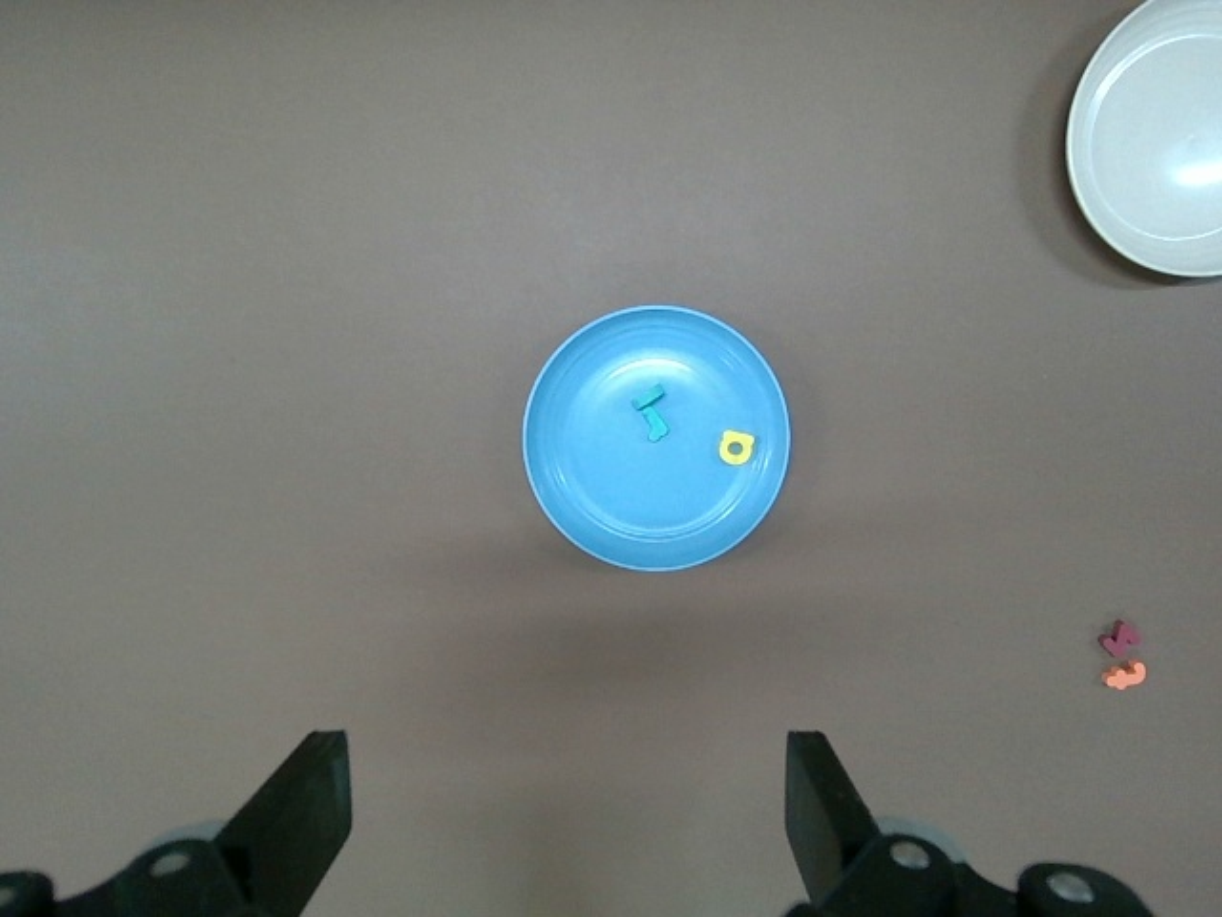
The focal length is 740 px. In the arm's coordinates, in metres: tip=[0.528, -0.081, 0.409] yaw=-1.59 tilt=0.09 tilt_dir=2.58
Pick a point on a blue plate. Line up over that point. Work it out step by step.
Blue plate: pixel (590, 516)
Where the gripper would land: (629, 458)
Offset right in the image ≈ -0.030 m
Offset up in the image ≈ -0.044 m
Image right, in the arm's axes = (cos(yaw), sin(yaw)) = (cos(-1.59), sin(-1.59)) = (-0.019, -1.000)
Image up, in the arm's axes = (-sin(yaw), cos(yaw)) = (1.000, -0.019)
Move = offset right · image right + offset up · image up = -0.030 · (-0.019, -1.000) + (-0.044) · (1.000, -0.019) = (-0.043, 0.031) m
New position = tip + move = (0.528, -0.081) + (-0.043, 0.031) = (0.485, -0.050) m
Distance to move = √((-0.043)² + 0.031²) = 0.053 m
Already lined up (within 0.02 m)? 0.053 ≥ 0.02, so no
